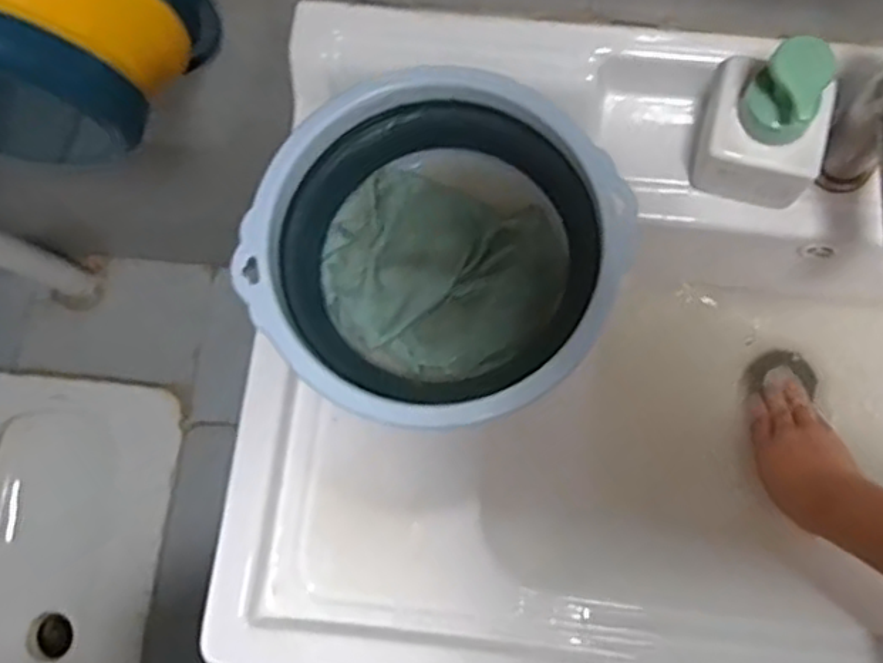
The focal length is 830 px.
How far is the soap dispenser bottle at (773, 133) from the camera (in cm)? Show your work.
Opposite edges: (800, 36), (761, 206)
Real span ≈ 11.4 cm
Span in the image = √((800 − 761)² + (206 − 36)²) = 174 px
Distance from the camera = focal length × real span ÷ span in the image = 830 × 11.4 ÷ 174 = 54.4 cm
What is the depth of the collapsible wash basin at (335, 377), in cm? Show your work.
Opposite edges: (230, 263), (629, 263)
Real span ≈ 26.7 cm
Span in the image = 629 − 230 = 399 px
Distance from the camera = focal length × real span ÷ span in the image = 830 × 26.7 ÷ 399 = 55.5 cm
